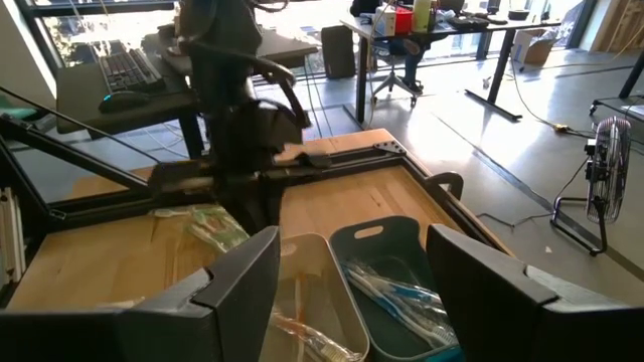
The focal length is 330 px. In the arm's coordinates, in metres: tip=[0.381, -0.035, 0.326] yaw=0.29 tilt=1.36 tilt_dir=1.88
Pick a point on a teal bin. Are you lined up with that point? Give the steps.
Teal bin: pixel (389, 250)
Spot straight below the gripper: below the image
Offset right in the image ≈ 0.069 m
Offset up in the image ≈ 0.294 m
Image right, in the arm's axes = (cos(yaw), sin(yaw)) = (cos(0.29), sin(0.29)) = (0.958, 0.286)
Image up, in the arm's axes = (-sin(yaw), cos(yaw)) = (-0.286, 0.958)
Move = offset right × image right + offset up × image up = 0.069 × (0.958, 0.286) + 0.294 × (-0.286, 0.958) = (-0.018, 0.301) m
Target = tip + move = (0.381, -0.035) + (-0.018, 0.301) = (0.363, 0.266) m
Distance to move = √((-0.018)² + 0.301²) = 0.302 m
Lined up (within 0.02 m)? 0.302 ≥ 0.02, so no
